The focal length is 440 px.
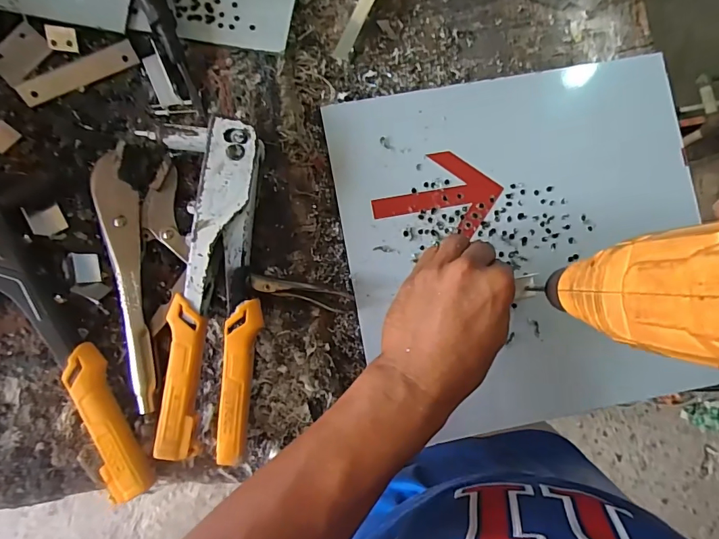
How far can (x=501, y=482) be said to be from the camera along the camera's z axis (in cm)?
34.1

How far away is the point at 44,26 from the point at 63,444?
1.062ft

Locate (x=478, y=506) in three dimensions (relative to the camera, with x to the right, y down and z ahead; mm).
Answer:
(82, 163, 299)

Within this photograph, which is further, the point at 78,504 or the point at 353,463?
the point at 78,504

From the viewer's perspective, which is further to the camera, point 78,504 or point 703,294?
point 78,504

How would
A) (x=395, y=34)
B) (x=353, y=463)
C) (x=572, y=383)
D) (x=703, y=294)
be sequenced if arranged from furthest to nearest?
(x=395, y=34) > (x=572, y=383) > (x=353, y=463) > (x=703, y=294)

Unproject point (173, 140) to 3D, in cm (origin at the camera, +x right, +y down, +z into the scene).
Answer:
(-13.8, -9.5, 32.9)

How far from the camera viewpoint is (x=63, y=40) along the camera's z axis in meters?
0.354

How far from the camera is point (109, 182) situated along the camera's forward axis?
0.337m

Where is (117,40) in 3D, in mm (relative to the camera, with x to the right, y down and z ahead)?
(-197, -186, 363)

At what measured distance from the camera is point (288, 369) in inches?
13.16

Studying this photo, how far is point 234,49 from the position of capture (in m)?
0.360

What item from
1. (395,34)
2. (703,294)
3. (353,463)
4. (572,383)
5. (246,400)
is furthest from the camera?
(395,34)

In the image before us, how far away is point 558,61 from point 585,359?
258 mm

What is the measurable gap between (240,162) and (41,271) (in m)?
0.166

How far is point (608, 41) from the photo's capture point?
1.303 feet

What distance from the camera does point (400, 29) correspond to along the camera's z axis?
387 mm

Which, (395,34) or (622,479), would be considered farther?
(622,479)

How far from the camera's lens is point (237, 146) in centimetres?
32.1

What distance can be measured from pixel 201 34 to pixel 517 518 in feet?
1.388

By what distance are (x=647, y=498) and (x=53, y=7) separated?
1617 mm

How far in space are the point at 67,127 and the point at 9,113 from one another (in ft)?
0.157

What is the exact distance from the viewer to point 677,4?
4.814 feet
